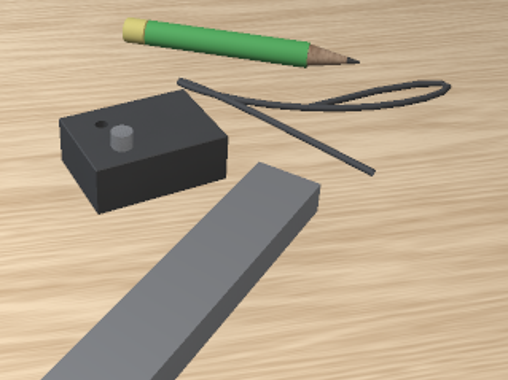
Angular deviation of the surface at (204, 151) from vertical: 1 deg
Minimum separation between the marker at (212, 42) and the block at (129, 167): 7 cm
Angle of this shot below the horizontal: 37 deg
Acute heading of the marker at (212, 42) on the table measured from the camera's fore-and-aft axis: 81 deg
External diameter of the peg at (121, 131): 1 cm
